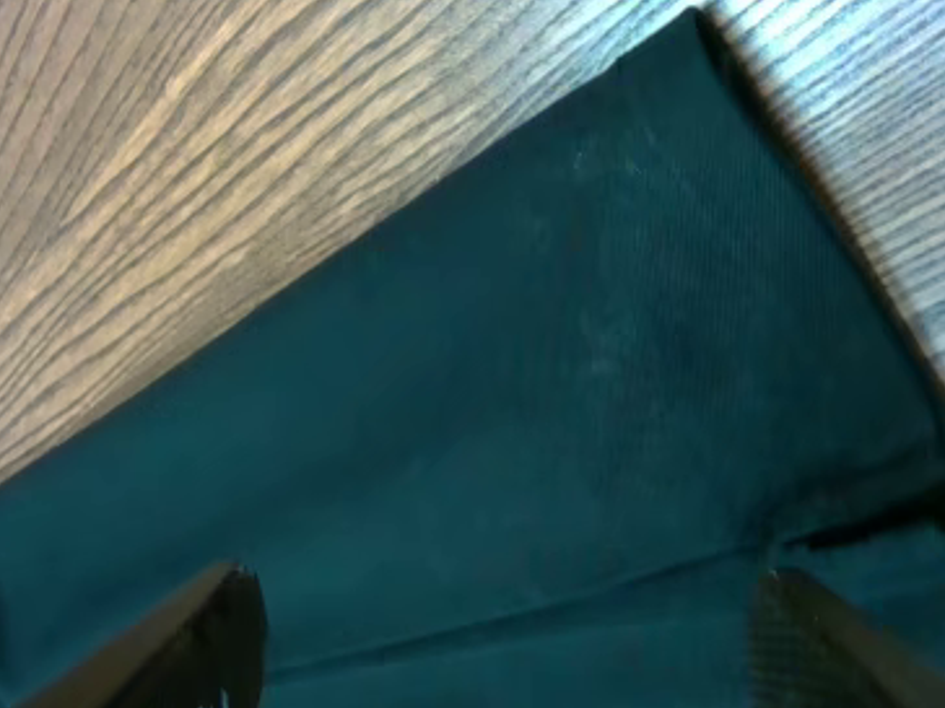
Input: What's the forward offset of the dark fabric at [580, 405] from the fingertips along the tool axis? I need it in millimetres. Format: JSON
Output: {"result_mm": 119}
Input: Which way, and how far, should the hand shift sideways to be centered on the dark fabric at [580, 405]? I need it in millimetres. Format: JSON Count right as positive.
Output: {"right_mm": 20}
